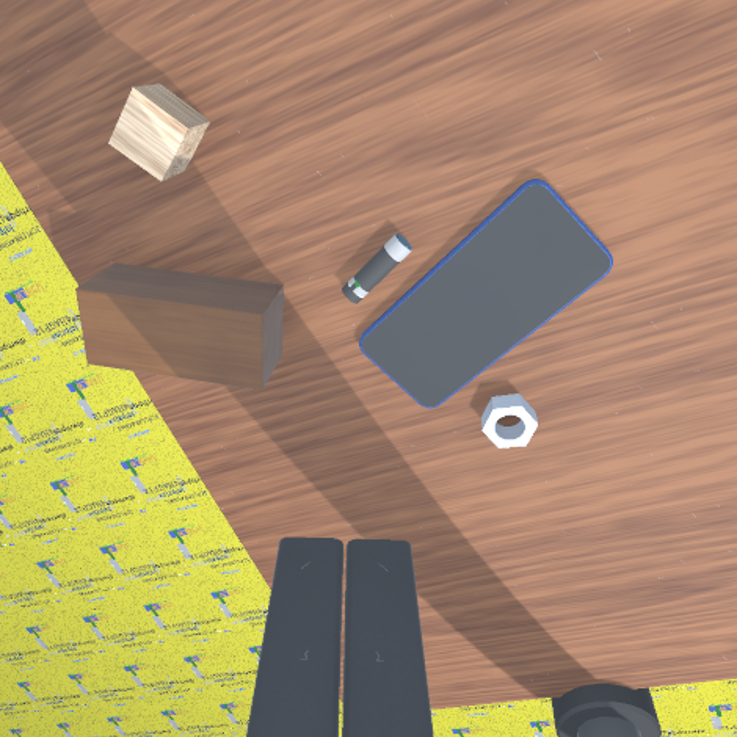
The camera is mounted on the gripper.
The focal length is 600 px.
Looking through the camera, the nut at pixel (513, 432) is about 42.3 centimeters away.
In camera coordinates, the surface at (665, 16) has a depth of 31.0 centimeters.
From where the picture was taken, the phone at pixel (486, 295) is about 37.9 centimeters away.
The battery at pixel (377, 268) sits 37.3 centimeters from the camera.
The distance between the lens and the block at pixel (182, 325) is 36.5 centimeters.
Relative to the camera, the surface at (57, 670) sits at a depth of 179.9 centimeters.
